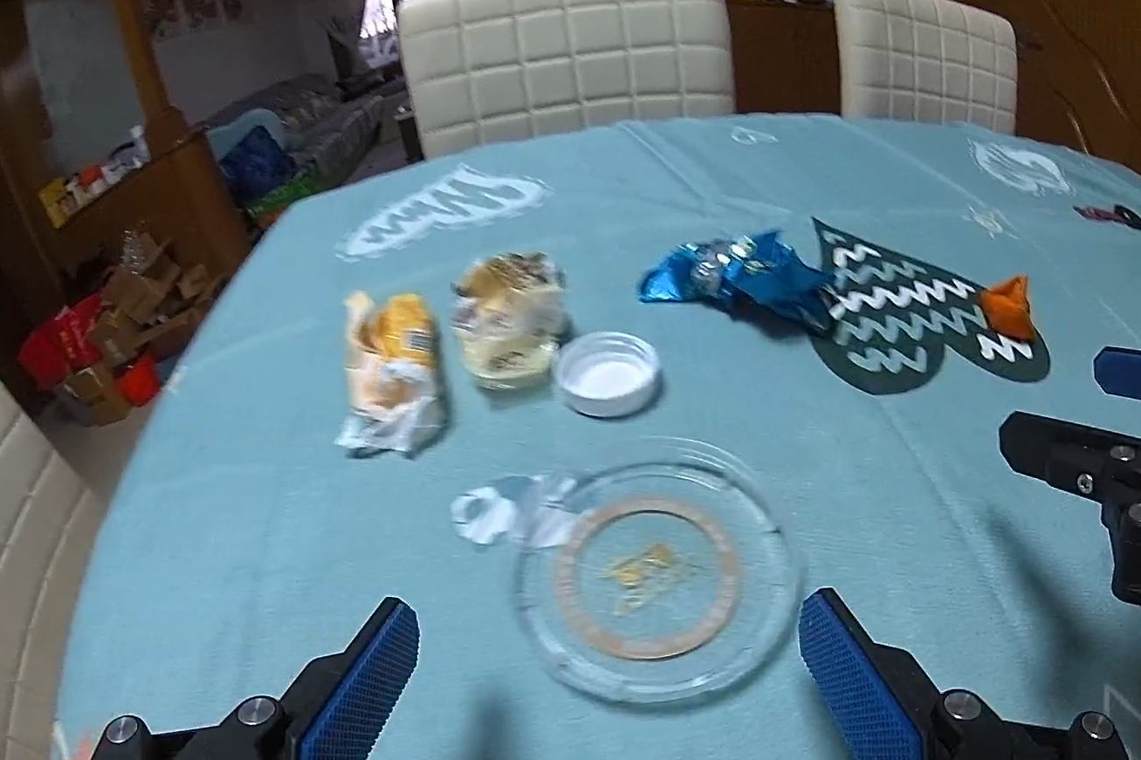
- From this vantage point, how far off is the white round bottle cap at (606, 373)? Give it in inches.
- Looks like 8.5 in.
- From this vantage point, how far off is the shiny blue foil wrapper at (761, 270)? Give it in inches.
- Looks like 8.2 in.
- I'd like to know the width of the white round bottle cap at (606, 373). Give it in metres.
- Something like 0.042 m.
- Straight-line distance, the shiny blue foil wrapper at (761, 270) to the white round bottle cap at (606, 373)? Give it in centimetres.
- ~7.8 cm
